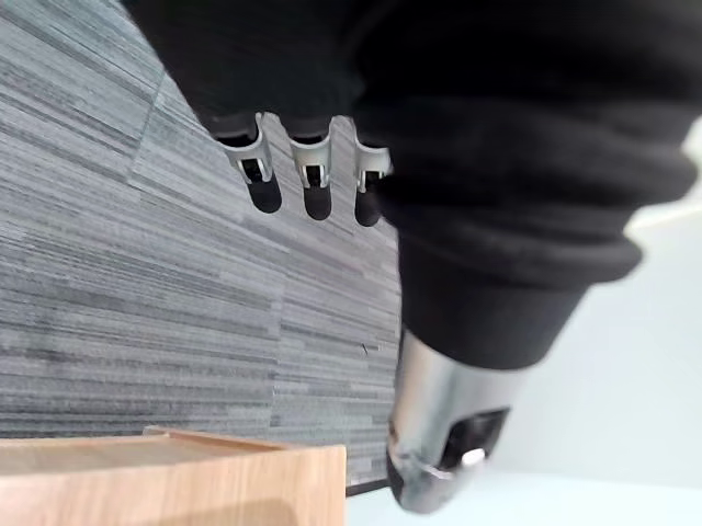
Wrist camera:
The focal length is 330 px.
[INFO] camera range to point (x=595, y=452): 100.1 cm
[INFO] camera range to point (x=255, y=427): 66.0 cm
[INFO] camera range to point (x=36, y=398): 43.1 cm
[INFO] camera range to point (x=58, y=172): 50.1 cm
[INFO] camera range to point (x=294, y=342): 77.7 cm
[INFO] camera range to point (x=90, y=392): 47.6 cm
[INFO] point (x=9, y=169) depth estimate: 45.7 cm
